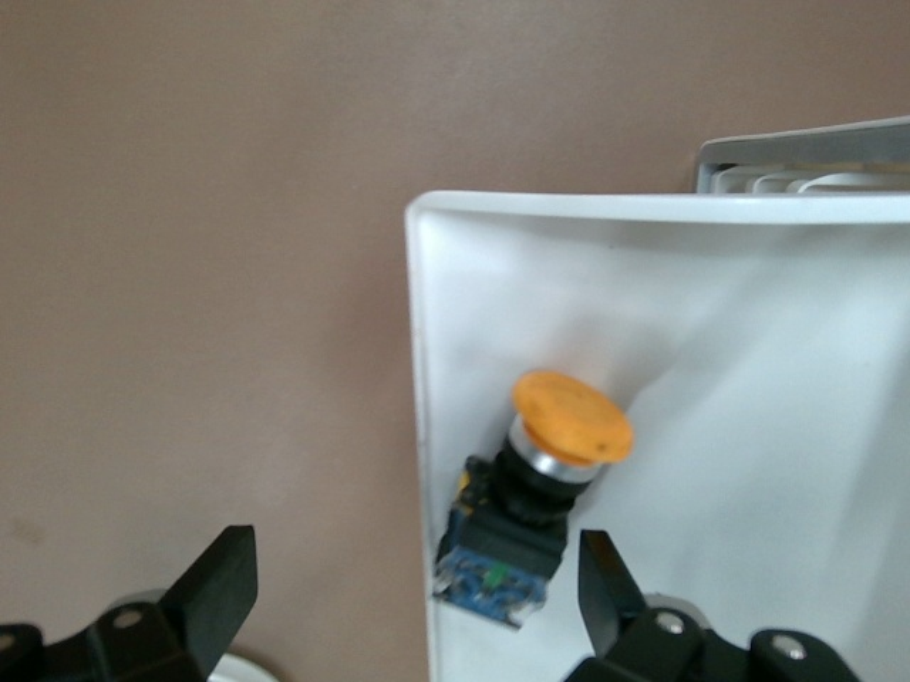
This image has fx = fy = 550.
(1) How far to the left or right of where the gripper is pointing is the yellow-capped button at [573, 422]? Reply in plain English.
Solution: Compared with the fingertips, the yellow-capped button at [573, 422] sits off to the side by 43mm right.
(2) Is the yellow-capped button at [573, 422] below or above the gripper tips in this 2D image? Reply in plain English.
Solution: The yellow-capped button at [573, 422] appears above the gripper tips in the 2D image.
